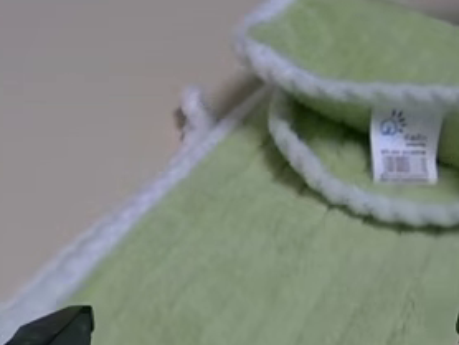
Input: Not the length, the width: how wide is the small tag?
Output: 2.5cm
